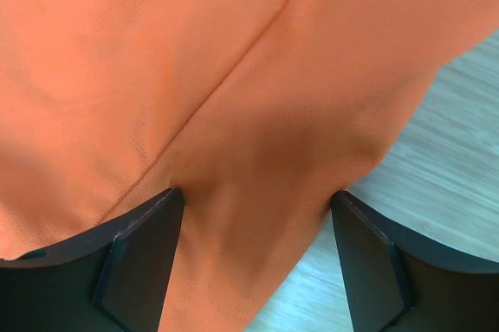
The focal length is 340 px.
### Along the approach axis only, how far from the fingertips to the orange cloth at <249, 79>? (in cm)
About 3.2 cm along the axis.

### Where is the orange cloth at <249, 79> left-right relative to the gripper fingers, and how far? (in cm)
0.2 cm left, more or less.

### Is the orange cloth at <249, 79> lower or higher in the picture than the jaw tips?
In the picture, the orange cloth at <249, 79> appears higher than the jaw tips.

